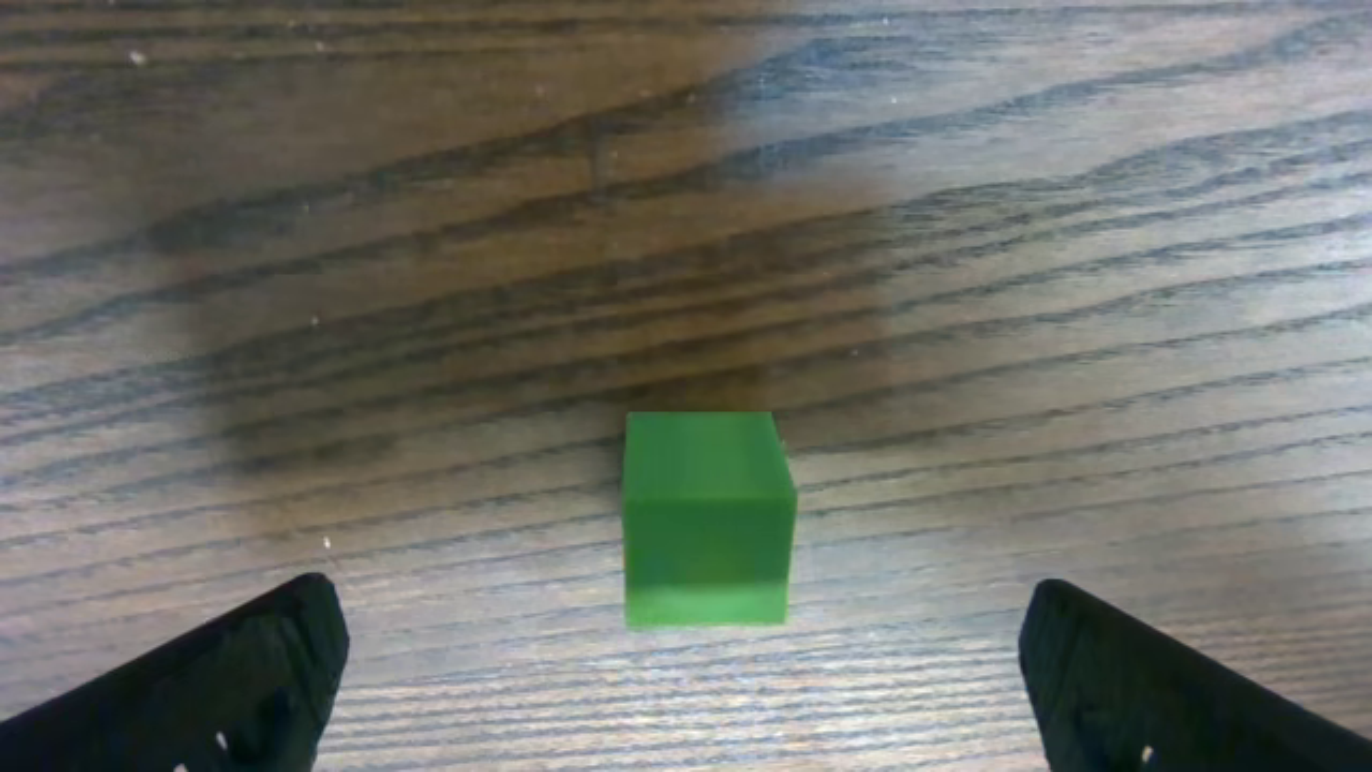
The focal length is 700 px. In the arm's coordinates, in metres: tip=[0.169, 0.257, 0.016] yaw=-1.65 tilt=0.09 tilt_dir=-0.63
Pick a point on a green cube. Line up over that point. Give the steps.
Green cube: at (708, 522)
Going straight down, the gripper lands at: (683, 570)
Gap right in the image: about 0.004 m
Gap up in the image: about 0.009 m
Image right, in the arm's axes = (cos(yaw), sin(yaw)) = (cos(-1.65), sin(-1.65)) = (-0.079, -0.997)
Image up, in the arm's axes = (-sin(yaw), cos(yaw)) = (0.997, -0.079)
Move = gap right * image right + gap up * image up = 0.004 * (-0.079, -0.997) + 0.009 * (0.997, -0.079) = (0.009, -0.005) m
Target = tip + move = (0.169, 0.257) + (0.009, -0.005) = (0.178, 0.252) m
Distance to move = sqrt(0.009^2 + (-0.005)^2) = 0.010 m
Lined up before moving (within 0.02 m)? 0.010 < 0.02, so yes
